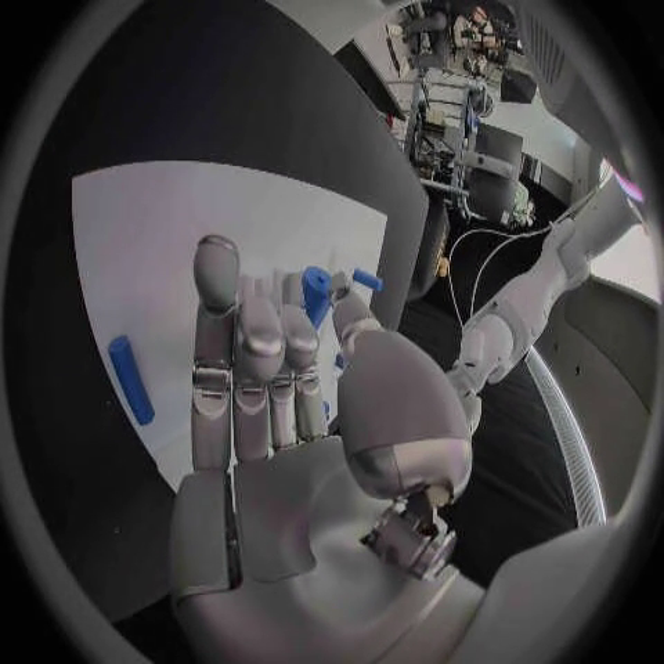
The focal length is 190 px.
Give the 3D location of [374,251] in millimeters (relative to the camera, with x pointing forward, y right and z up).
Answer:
(307, 83, 112)

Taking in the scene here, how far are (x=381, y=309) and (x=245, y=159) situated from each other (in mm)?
406

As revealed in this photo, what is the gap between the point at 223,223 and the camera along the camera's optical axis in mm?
109

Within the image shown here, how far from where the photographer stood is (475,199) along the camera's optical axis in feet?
2.84

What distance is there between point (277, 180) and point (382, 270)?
0.962 ft

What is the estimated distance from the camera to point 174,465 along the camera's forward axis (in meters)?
0.13

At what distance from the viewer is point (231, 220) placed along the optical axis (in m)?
0.11

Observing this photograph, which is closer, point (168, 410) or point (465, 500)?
point (168, 410)

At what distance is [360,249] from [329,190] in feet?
0.32

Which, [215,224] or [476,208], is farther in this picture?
[476,208]

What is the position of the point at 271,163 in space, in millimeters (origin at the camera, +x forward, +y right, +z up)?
(121, -43, 106)

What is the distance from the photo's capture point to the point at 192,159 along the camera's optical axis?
78mm

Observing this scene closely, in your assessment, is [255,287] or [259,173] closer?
[259,173]

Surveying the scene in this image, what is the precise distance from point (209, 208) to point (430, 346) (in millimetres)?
2068

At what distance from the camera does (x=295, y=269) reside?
0.581 ft

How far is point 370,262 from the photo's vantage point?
0.31m

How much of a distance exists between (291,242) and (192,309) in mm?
96

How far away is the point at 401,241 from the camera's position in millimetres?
425

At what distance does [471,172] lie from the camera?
0.83m

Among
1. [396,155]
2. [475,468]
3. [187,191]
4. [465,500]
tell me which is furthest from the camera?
[475,468]

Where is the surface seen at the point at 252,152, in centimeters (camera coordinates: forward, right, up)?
(10.6, -5.4, 10.5)

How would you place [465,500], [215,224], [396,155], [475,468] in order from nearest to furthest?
1. [215,224]
2. [396,155]
3. [465,500]
4. [475,468]

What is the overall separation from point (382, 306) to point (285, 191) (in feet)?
1.21
